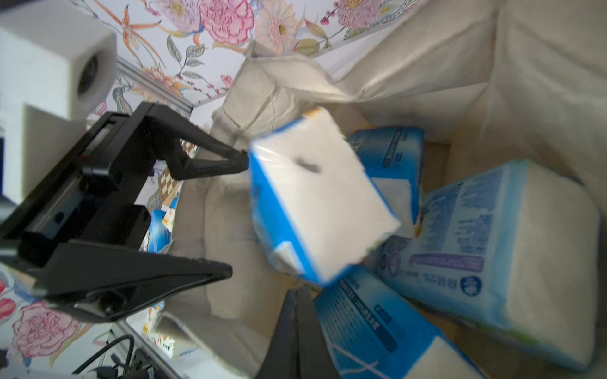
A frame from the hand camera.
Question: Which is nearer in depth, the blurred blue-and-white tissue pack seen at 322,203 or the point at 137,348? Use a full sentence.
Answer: Looking at the blurred blue-and-white tissue pack seen at 322,203 and the point at 137,348, the camera sits closer to the blurred blue-and-white tissue pack seen at 322,203.

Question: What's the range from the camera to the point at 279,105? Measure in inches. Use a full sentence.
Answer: From where the picture was taken, the point at 279,105 is about 7.1in away.

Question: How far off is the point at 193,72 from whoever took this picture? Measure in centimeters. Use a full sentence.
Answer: The estimated depth of the point at 193,72 from the camera is 69.8cm.

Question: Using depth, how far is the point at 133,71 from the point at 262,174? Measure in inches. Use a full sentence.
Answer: The distance of the point at 133,71 from the point at 262,174 is about 33.8in.

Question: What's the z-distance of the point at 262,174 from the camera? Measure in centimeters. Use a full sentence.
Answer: The camera sees the point at 262,174 at a depth of 13.2cm.

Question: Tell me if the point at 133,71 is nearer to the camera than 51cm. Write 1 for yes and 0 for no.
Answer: 0

